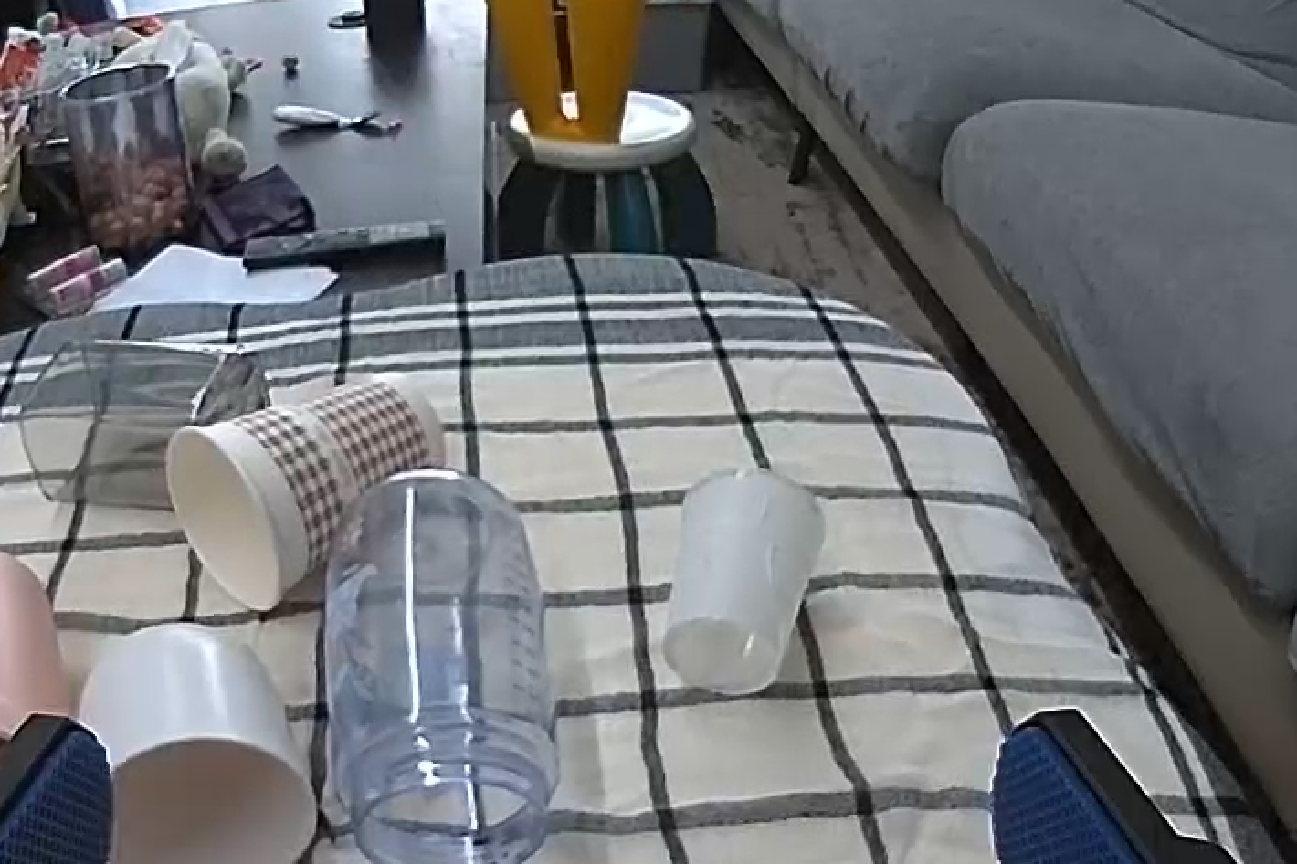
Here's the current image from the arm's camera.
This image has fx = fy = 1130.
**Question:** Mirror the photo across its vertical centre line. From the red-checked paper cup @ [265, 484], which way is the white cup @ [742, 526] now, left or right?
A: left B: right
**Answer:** A: left

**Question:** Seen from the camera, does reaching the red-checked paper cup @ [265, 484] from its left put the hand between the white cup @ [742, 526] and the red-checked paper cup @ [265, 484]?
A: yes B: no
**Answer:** B: no

